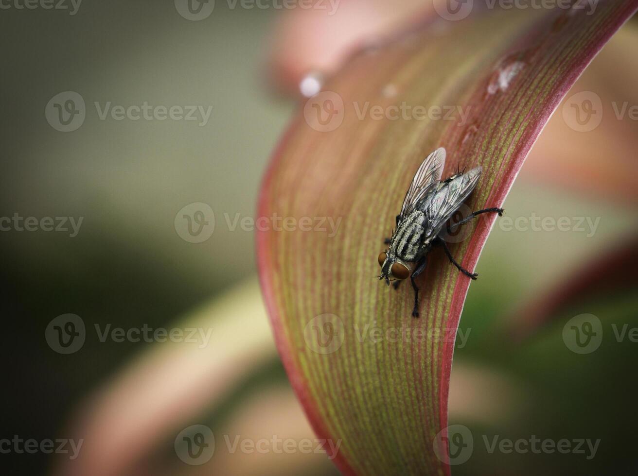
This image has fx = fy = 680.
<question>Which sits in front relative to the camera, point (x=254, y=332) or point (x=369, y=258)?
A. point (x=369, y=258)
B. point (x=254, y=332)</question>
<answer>A. point (x=369, y=258)</answer>
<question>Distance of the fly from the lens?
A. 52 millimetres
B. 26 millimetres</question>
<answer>A. 52 millimetres</answer>
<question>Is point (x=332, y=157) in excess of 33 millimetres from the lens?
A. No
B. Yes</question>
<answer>B. Yes</answer>
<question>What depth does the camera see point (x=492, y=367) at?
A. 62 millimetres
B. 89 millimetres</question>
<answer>A. 62 millimetres</answer>
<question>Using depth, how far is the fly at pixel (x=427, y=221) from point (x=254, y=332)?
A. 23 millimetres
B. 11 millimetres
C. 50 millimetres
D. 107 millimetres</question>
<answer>A. 23 millimetres</answer>
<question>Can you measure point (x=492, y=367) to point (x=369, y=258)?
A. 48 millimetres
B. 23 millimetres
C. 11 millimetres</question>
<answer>B. 23 millimetres</answer>
